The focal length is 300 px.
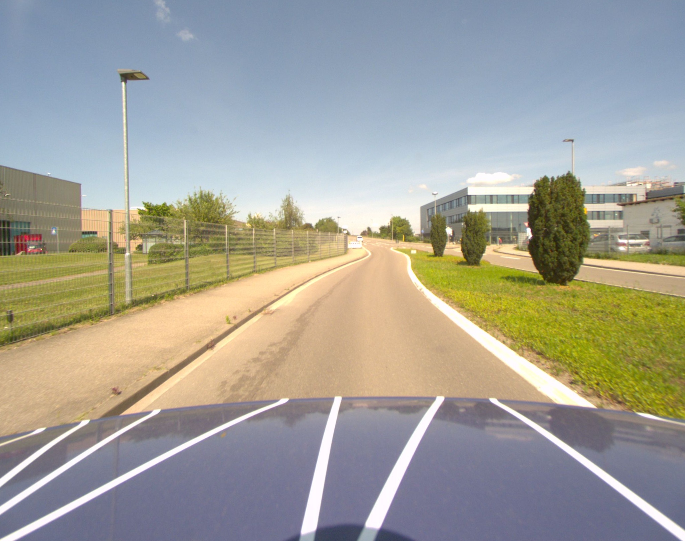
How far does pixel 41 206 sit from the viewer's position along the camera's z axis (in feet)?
146

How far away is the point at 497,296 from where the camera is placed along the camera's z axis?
855cm

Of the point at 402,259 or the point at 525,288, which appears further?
the point at 402,259

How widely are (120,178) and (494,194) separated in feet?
274

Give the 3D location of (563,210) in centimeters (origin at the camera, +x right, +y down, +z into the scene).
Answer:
(590, -163, 805)

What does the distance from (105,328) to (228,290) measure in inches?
167

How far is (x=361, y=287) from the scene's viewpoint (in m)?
11.3

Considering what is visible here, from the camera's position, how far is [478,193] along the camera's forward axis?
7548cm

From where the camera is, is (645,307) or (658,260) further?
(658,260)

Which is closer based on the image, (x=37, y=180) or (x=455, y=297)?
(x=455, y=297)

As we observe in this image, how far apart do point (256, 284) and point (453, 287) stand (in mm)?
6805

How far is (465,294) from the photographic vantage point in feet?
29.0

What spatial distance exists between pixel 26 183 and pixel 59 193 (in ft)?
17.0

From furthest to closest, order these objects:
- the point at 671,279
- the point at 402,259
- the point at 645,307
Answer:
1. the point at 402,259
2. the point at 671,279
3. the point at 645,307

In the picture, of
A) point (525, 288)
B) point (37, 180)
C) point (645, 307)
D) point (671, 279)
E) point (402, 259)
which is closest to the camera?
point (645, 307)

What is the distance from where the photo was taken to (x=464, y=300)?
7785 mm

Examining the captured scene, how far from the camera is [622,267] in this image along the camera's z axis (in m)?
15.1

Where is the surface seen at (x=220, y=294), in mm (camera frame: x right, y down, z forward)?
(-3684, 705, 9169)

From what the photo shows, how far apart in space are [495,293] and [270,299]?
6.31m

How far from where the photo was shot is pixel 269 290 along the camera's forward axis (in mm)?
10113

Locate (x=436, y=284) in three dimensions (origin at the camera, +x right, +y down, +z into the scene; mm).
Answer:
(3296, 476, 10700)

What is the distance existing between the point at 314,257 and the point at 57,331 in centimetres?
1973

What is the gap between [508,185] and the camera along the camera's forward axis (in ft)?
252
